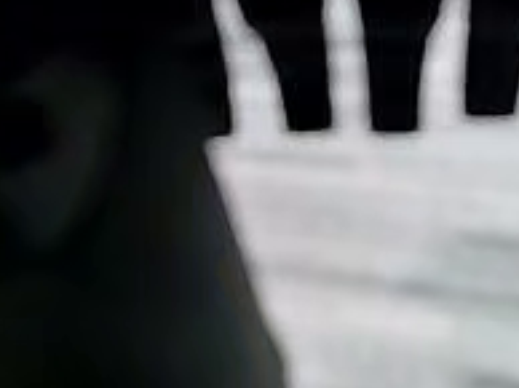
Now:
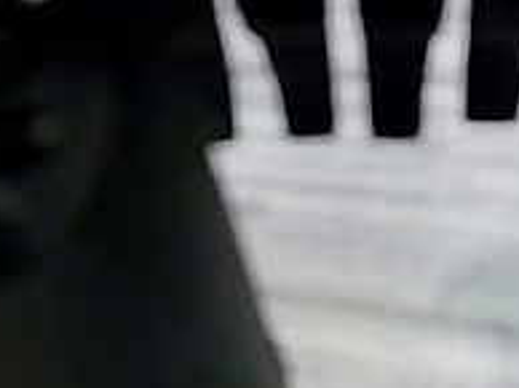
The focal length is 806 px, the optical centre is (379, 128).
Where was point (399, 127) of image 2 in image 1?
on the gripper
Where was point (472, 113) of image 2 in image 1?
on the gripper
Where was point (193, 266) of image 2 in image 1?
on the gripper
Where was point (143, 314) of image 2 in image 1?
on the gripper
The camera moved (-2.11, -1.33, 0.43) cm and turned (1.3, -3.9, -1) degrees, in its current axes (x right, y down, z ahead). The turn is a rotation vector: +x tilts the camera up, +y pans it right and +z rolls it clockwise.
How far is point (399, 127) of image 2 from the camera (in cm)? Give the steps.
Same point in image 1: it moves with the camera, so can't triangulate
Estimated depth ≈ 13.9 cm
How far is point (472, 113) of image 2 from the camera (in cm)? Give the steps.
Same point in image 1: it moves with the camera, so can't triangulate
Estimated depth ≈ 14.2 cm
